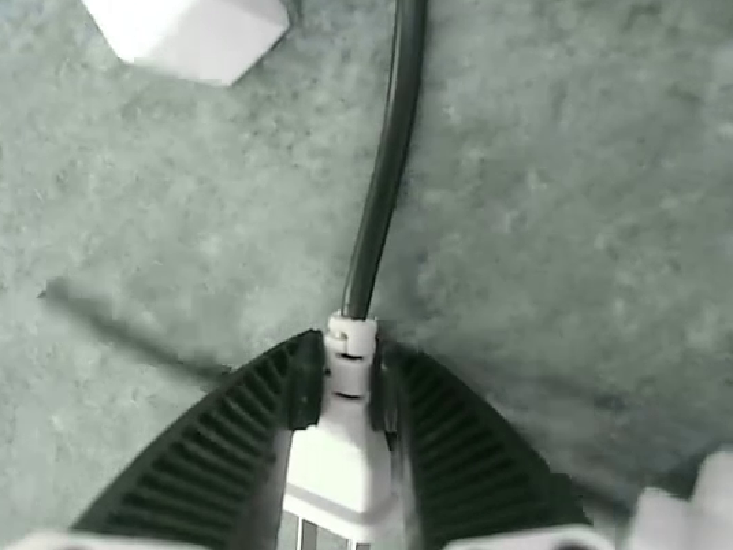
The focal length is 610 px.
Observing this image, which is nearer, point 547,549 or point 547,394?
point 547,549

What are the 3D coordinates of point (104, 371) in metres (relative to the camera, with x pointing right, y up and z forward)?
(-0.068, -0.025, 0.164)

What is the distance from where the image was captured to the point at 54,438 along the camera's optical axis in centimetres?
17.8

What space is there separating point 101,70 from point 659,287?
0.429ft

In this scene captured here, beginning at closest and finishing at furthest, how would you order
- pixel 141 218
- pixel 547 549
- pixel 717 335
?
pixel 547 549, pixel 717 335, pixel 141 218

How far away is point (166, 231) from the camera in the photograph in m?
0.147

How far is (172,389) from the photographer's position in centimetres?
15.5

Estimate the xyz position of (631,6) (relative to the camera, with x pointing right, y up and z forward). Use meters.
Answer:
(0.042, 0.042, 0.095)

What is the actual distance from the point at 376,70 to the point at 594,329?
0.062 m

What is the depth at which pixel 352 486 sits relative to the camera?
122mm

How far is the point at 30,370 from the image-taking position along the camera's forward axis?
178mm

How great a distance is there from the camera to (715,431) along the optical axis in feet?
0.331

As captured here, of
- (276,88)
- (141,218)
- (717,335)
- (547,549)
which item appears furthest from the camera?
(141,218)

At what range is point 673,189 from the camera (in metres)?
0.097

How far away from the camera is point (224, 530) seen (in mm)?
84

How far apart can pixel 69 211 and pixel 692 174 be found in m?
0.143

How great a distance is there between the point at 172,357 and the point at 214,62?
0.236 feet

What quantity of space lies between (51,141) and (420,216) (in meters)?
0.102

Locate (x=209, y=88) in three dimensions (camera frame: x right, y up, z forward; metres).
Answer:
(-0.034, 0.041, 0.135)

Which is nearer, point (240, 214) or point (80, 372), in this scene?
point (240, 214)

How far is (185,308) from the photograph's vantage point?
0.487 feet

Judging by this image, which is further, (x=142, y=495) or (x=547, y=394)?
(x=547, y=394)

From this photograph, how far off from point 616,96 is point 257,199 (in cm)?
7.4
